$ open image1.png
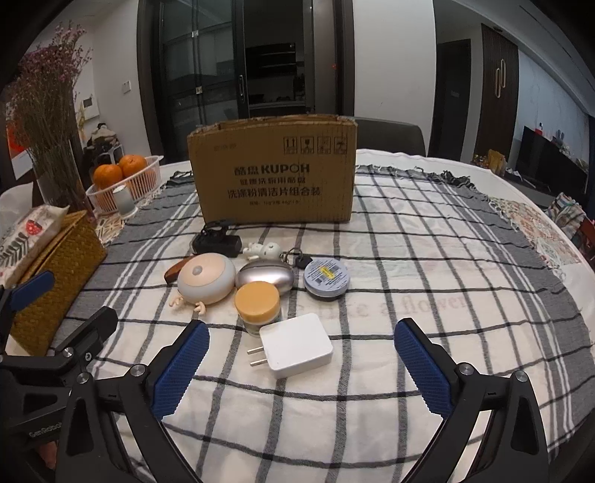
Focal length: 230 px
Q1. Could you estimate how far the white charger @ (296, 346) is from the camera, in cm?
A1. 17.4 centimeters.

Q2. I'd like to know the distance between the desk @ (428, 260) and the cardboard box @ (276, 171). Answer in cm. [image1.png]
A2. 23.6 centimeters.

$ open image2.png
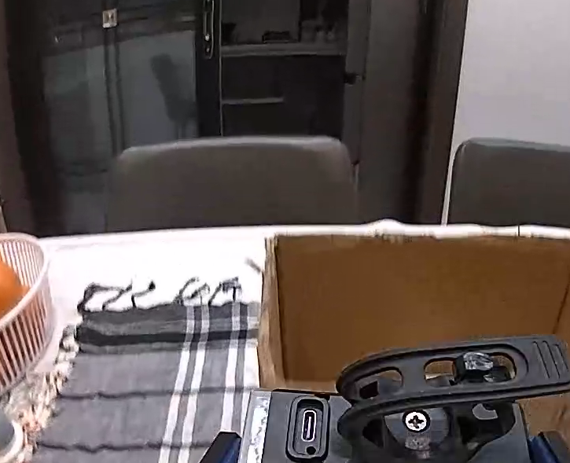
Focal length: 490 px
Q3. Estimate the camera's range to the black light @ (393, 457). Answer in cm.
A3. 9.0 centimeters.

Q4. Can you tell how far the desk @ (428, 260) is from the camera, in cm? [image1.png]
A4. 27.5 centimeters.

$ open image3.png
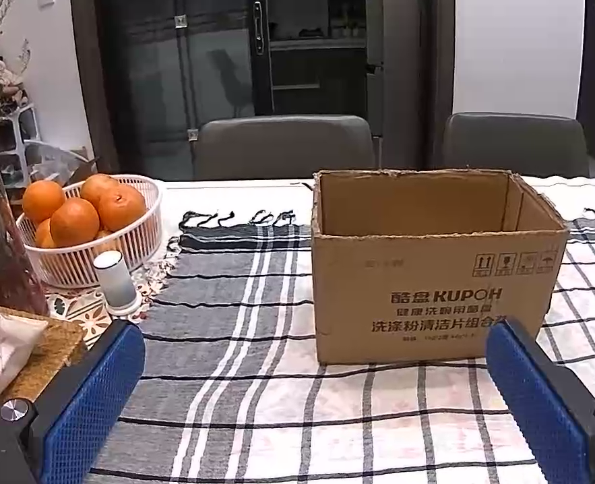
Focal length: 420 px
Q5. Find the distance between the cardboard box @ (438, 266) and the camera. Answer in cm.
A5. 32.9 centimeters.

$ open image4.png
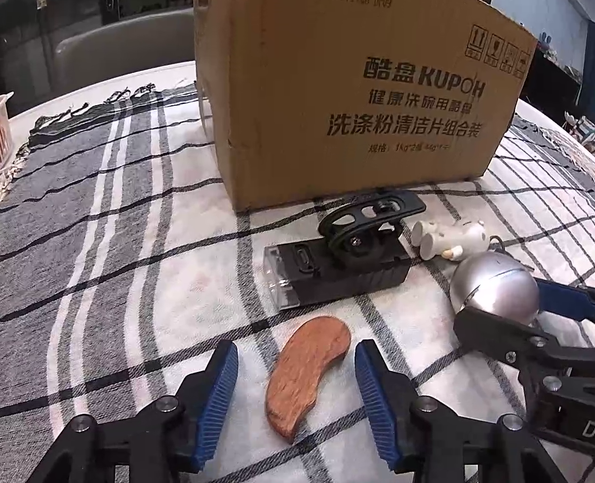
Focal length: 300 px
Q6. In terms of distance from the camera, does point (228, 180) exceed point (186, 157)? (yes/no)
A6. No.

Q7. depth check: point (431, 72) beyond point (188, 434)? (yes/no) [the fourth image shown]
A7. Yes.

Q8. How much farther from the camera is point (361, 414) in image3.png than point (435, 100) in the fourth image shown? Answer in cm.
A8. 19.1 centimeters.

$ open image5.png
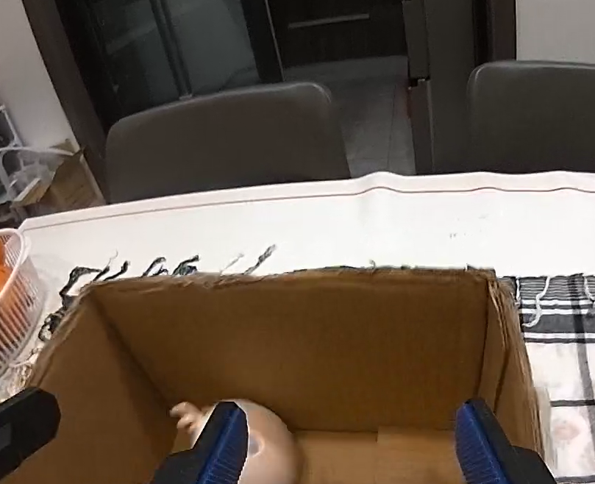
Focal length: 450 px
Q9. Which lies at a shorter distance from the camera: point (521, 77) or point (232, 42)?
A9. Point (521, 77).

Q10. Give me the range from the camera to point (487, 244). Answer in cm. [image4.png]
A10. 15.5 centimeters.

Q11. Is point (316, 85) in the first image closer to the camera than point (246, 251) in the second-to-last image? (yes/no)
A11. No.

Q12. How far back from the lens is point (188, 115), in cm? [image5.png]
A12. 60.9 centimeters.

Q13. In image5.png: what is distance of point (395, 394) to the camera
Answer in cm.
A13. 25.2 centimeters.

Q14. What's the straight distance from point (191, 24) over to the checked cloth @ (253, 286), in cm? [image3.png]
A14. 139.9 centimeters.

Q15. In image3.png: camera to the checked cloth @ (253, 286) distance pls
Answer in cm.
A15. 52.5 centimeters.

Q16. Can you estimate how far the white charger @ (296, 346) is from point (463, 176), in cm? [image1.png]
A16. 66.8 centimeters.

